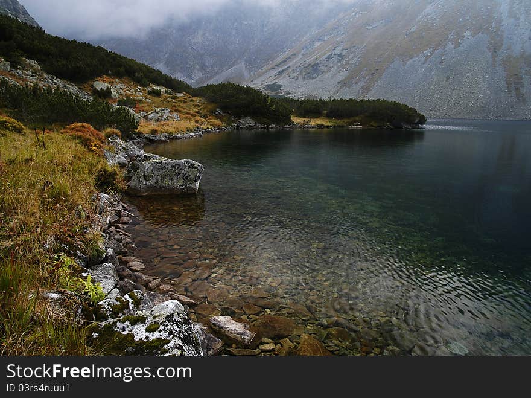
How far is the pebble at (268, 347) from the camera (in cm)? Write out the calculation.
Edges: (258, 348), (276, 346)
True size ≈ 36.2 cm
Size in the image = √((276 − 258)² + (348 − 346)²) = 18 px
Focal length ≈ 280 px
Distance from the camera = focal length × true size ÷ size in the image = 280 × 36.2 ÷ 18 = 563.1 cm
